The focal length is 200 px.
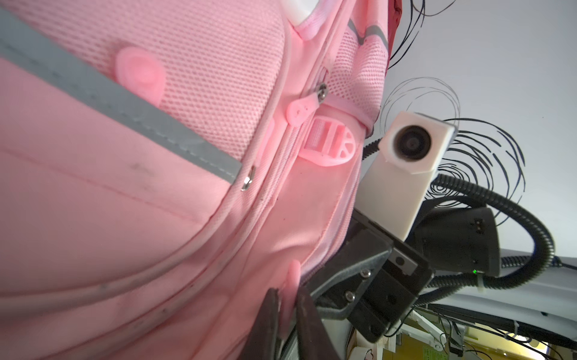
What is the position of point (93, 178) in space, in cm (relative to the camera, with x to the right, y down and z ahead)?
(-6.1, -0.1, 6.4)

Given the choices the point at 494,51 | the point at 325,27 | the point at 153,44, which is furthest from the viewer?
the point at 494,51

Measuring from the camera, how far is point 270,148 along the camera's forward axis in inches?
4.53

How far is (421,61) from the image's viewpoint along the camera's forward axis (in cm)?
53.1

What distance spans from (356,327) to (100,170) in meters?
0.18

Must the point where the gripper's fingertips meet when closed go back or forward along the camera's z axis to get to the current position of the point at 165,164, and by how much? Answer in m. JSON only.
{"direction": "back", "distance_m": 0.021}

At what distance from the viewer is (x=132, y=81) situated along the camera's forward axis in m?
0.06

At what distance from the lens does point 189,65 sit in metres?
0.07

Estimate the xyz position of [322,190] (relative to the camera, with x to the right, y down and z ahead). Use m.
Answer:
(0.024, 0.006, 0.133)

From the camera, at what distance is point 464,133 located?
52.2cm

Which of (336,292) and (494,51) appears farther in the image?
(494,51)

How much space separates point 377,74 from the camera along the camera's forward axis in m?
0.15

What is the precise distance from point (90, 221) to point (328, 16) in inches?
6.03

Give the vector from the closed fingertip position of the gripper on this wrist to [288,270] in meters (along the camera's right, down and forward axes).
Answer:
(0.001, -0.008, 0.008)

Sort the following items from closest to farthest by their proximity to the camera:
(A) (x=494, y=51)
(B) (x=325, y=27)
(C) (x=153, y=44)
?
(C) (x=153, y=44), (B) (x=325, y=27), (A) (x=494, y=51)

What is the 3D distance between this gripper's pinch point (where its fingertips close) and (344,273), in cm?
3.8

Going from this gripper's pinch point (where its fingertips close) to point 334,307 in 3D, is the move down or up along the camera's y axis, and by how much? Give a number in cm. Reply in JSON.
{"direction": "down", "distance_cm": 2.6}

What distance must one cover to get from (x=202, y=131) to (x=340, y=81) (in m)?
0.11

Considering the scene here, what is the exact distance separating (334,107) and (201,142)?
0.336 feet

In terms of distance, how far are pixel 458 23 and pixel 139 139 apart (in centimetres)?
71.0

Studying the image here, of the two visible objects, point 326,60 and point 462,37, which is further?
point 462,37

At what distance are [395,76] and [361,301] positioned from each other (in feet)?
1.98

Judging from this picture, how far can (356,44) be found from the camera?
0.15 m

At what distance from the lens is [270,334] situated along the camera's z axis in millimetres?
65

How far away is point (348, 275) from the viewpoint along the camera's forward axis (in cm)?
11.8

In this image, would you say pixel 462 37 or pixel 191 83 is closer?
pixel 191 83

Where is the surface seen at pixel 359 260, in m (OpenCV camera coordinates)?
(0.043, 0.044, 0.121)
